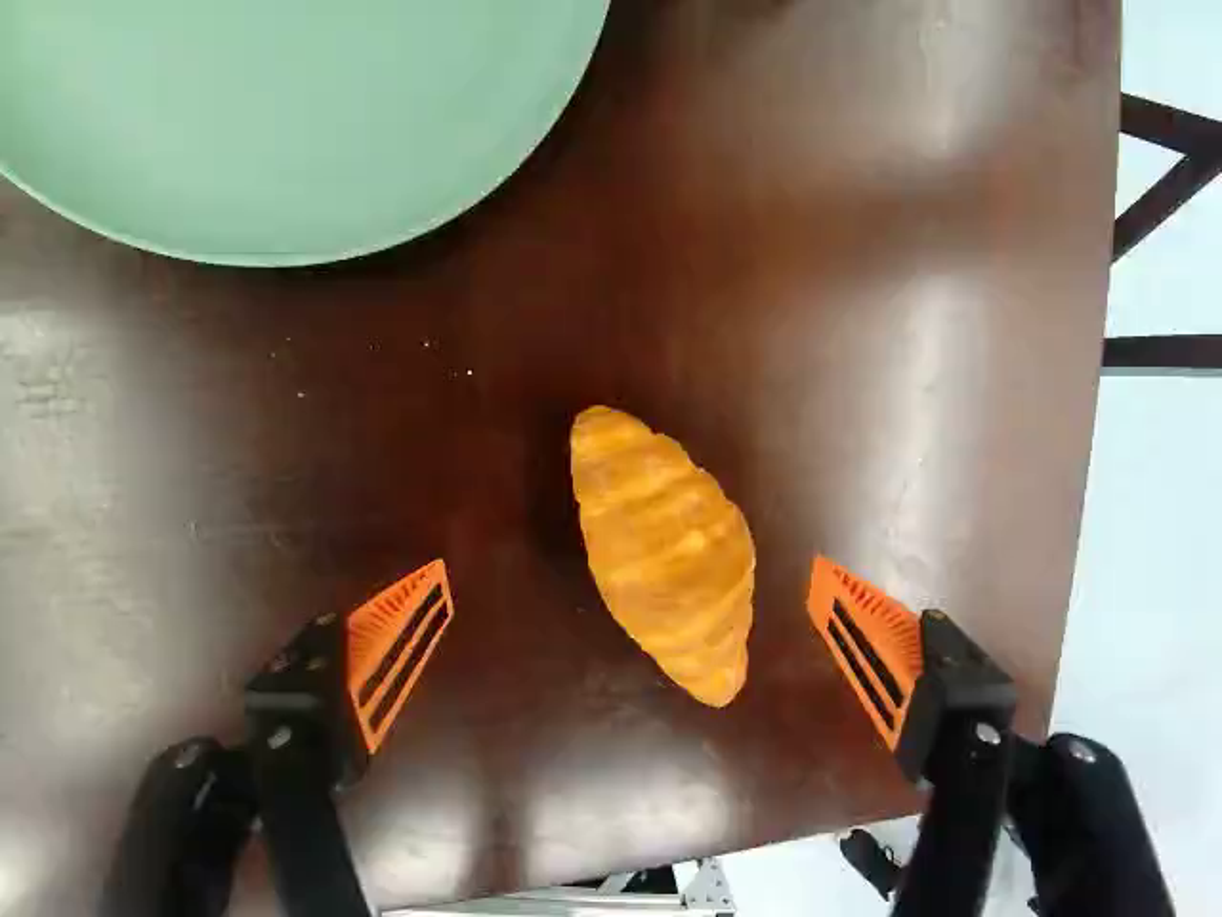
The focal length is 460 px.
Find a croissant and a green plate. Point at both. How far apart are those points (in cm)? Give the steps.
Croissant: pixel (669, 543), depth ≈ 17.2 cm
Green plate: pixel (222, 132), depth ≈ 16.0 cm
Difference across the image ≈ 22.3 cm
Depth difference = 17.2 − 16.0 = 1.2 cm
Straight-line distance = √(difference across the image² + depth difference²) = √(22.3² + 1.2²) = 22.3 cm
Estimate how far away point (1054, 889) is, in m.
0.086
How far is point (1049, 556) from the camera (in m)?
0.249
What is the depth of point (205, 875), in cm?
8.7
